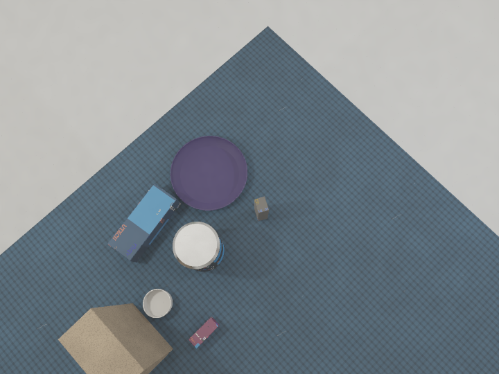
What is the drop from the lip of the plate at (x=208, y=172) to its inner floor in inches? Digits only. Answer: 0.5
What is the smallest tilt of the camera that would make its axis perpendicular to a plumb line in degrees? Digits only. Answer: 77
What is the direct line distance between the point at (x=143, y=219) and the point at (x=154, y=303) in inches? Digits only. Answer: 5.8
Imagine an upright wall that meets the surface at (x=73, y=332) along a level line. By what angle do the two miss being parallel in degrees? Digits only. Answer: 90
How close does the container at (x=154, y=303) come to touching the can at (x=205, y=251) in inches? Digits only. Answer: 2.2
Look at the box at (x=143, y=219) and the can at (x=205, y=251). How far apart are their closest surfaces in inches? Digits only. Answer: 2.0
